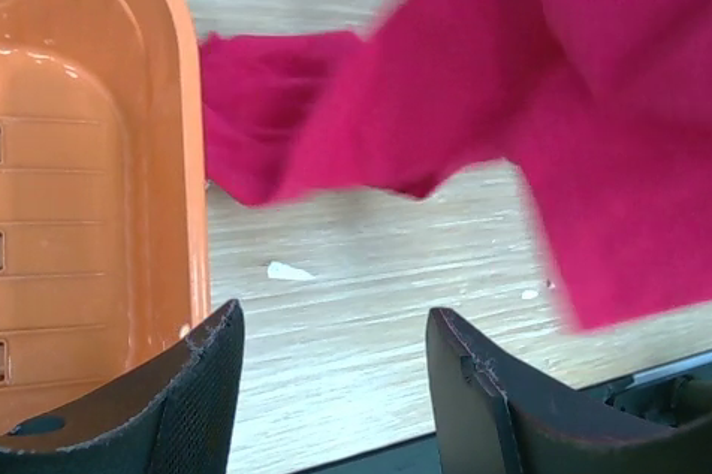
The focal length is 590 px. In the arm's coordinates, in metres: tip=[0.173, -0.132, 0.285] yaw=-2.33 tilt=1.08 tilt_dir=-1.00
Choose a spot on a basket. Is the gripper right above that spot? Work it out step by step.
Basket: pixel (172, 112)
Going straight down, the gripper lands at: (177, 330)
Error right in the picture ≈ -0.029 m
Error up in the picture ≈ 0.092 m
Picture right, in the arm's axes = (cos(yaw), sin(yaw)) = (cos(-2.33), sin(-2.33)) = (-0.688, -0.725)
Picture up, in the arm's axes = (-sin(yaw), cos(yaw)) = (0.725, -0.688)
Move = error right × picture right + error up × picture up = -0.029 × (-0.688, -0.725) + 0.092 × (0.725, -0.688) = (0.087, -0.042) m
Target = tip + move = (0.173, -0.132) + (0.087, -0.042) = (0.260, -0.174) m
Length of the move = √(0.087² + (-0.042)²) = 0.097 m
Lined up (within 0.02 m)? 0.097 ≥ 0.02, so no
